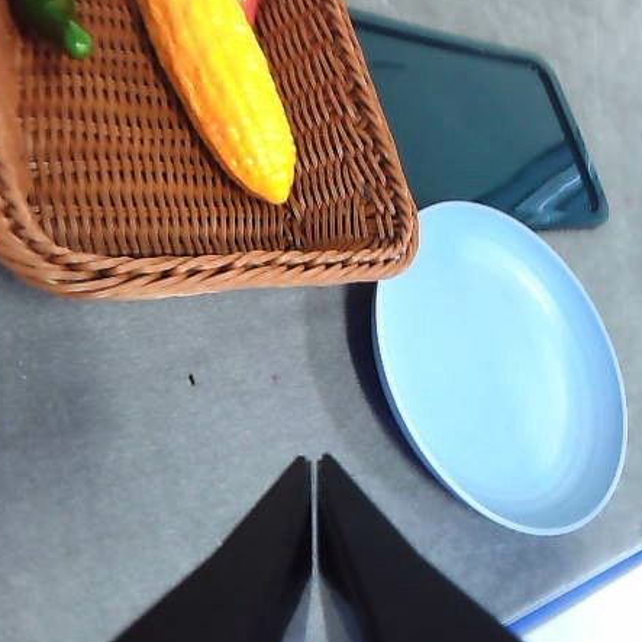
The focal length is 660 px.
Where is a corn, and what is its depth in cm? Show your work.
Pixel: (215, 76)
Endpoints: (179, 97), (267, 60)
Size in pixels = sqrt((267 - 179)^2 + (97 - 60)^2) = 95 px
Actual size ≈ 4.6 cm
Distance = focal length * actual size / size in pixels = 660 * 4.6 / 95 = 32.0 cm
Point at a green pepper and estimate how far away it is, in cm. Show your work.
Pixel: (48, 2)
Endpoints: (22, 20), (74, 2)
Size in pixels = sqrt((74 - 22)^2 + (20 - 2)^2) = 55 px
Actual size ≈ 2.4 cm
Distance = focal length * actual size / size in pixels = 660 * 2.4 / 55 = 28.8 cm
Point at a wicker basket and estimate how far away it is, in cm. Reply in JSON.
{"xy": [60, 264], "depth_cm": 21.7}
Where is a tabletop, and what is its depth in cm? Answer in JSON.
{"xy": [60, 431], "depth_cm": 26.3}
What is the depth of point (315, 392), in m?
0.335
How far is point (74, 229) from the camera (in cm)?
28.3
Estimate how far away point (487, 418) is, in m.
0.393
